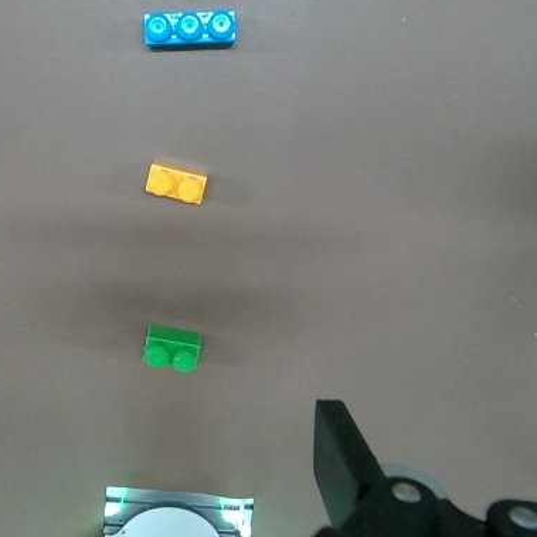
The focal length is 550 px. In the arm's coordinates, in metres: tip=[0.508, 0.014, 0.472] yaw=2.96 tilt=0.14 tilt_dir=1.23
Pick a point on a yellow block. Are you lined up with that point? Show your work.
Yellow block: at (167, 182)
Spot straight below the gripper: (190, 162)
Offset right in the picture ≈ -0.024 m
Offset up in the picture ≈ -0.015 m
Picture right, in the arm's axes = (cos(yaw), sin(yaw)) = (cos(2.96), sin(2.96)) = (-0.984, 0.181)
Picture up, in the arm's axes = (-sin(yaw), cos(yaw)) = (-0.181, -0.984)
Move = offset right × picture right + offset up × picture up = -0.024 × (-0.984, 0.181) + (-0.015) × (-0.181, -0.984) = (0.026, 0.010) m
Target = tip + move = (0.508, 0.014) + (0.026, 0.010) = (0.534, 0.024) m
Distance to move = √(0.026² + 0.010²) = 0.028 m
Lined up (within 0.02 m)? 0.028 ≥ 0.02, so no
